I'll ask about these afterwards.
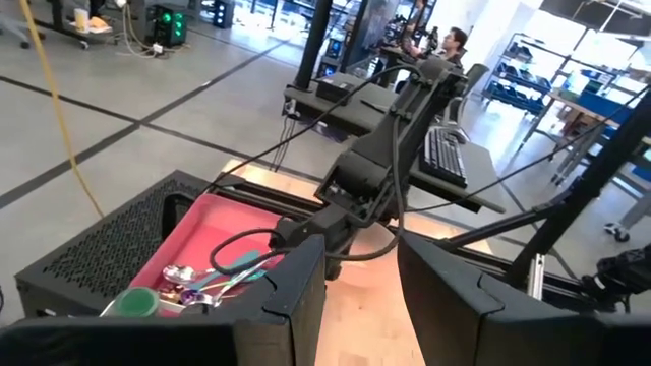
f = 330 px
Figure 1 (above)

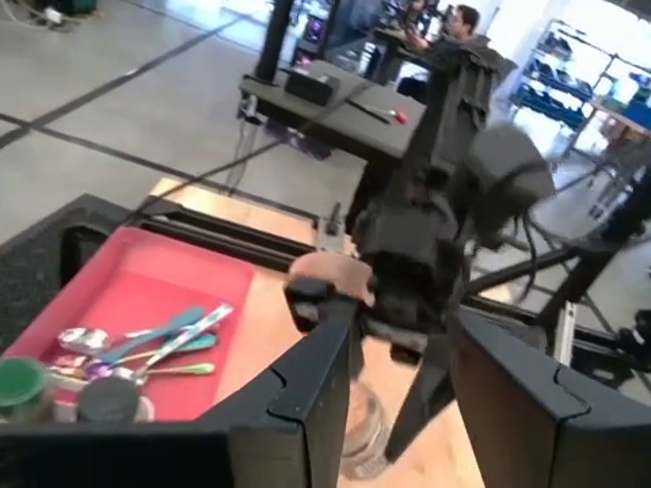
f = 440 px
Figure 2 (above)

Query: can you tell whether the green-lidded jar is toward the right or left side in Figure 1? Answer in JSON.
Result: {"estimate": "left"}
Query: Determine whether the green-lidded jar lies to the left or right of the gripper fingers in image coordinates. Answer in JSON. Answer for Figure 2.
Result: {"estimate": "left"}
